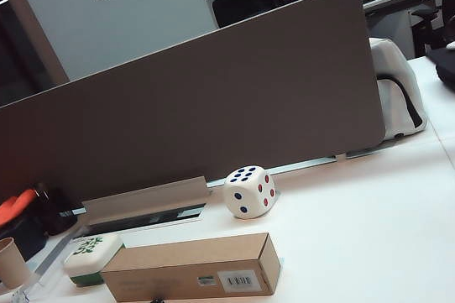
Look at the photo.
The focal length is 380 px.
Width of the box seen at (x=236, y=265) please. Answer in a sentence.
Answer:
I'd say 8.8 cm.
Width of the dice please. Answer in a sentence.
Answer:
I'd say 10.6 cm.
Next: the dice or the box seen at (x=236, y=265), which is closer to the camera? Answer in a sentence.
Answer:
That would be the box.
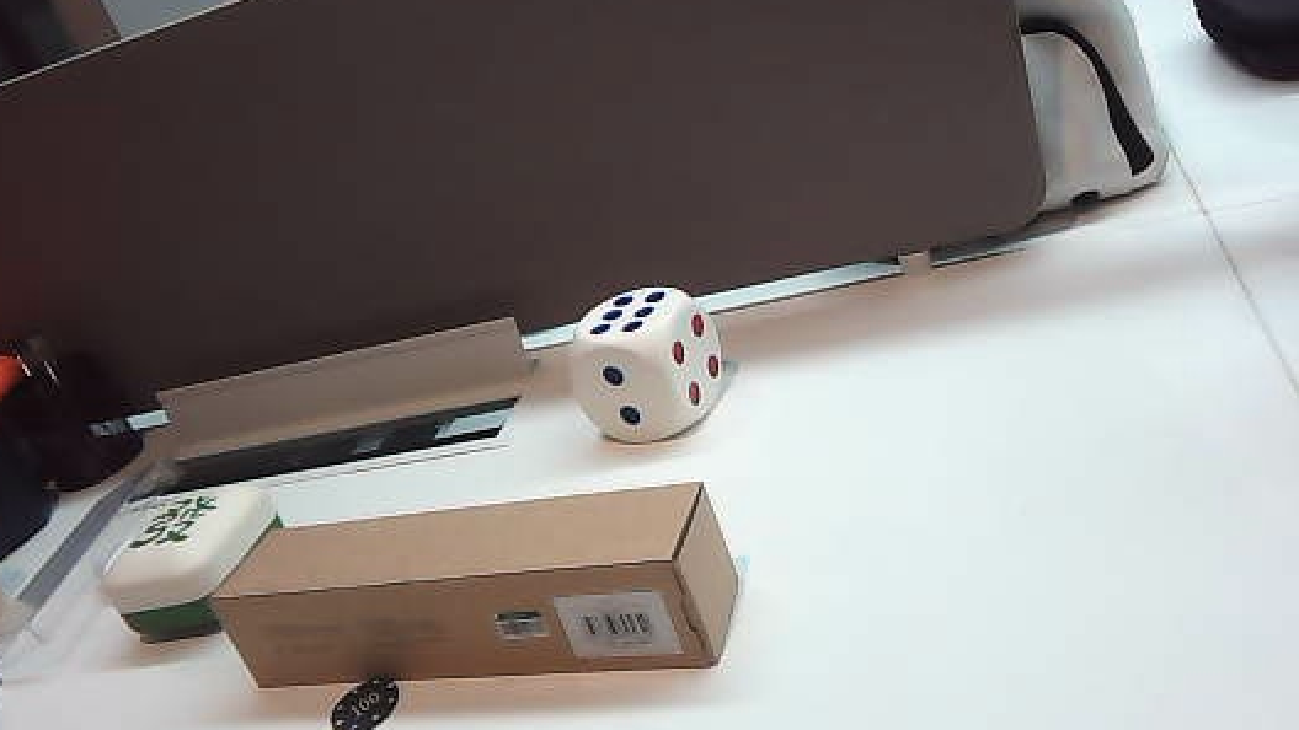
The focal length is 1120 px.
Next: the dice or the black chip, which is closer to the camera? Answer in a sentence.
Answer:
That would be the black chip.
